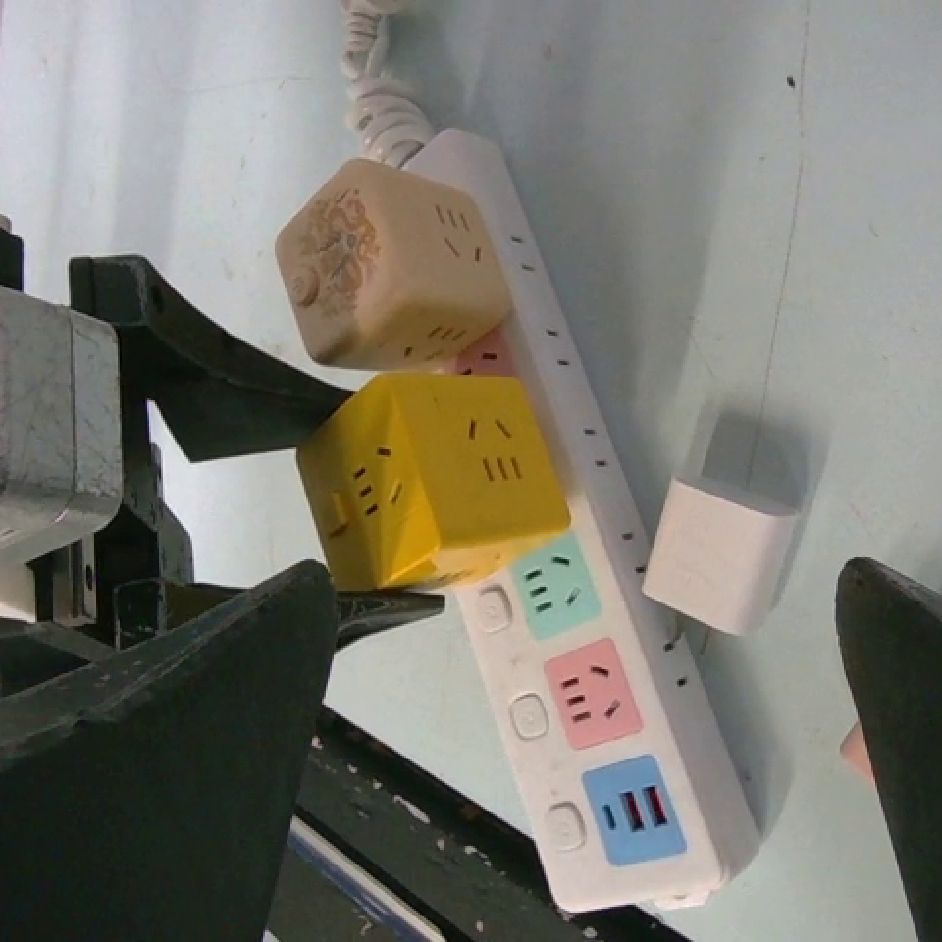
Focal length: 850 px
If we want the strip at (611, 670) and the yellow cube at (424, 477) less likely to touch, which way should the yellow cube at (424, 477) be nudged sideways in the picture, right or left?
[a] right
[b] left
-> b
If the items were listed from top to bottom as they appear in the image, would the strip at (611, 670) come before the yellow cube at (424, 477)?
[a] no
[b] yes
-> a
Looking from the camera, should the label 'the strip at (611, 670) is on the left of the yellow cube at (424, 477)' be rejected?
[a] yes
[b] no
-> a
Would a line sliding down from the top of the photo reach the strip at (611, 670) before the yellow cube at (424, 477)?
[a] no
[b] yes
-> a
